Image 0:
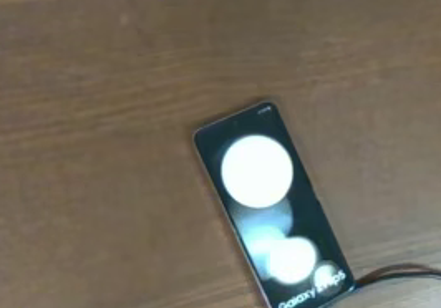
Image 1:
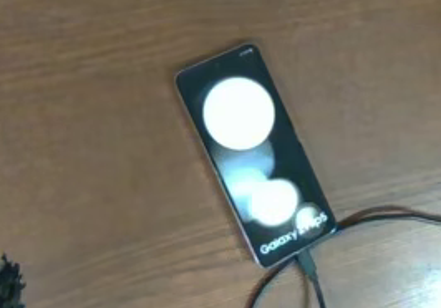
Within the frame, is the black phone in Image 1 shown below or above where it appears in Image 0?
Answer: Above.
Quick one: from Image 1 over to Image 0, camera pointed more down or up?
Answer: Up.
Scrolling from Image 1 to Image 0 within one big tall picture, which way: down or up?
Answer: Up.
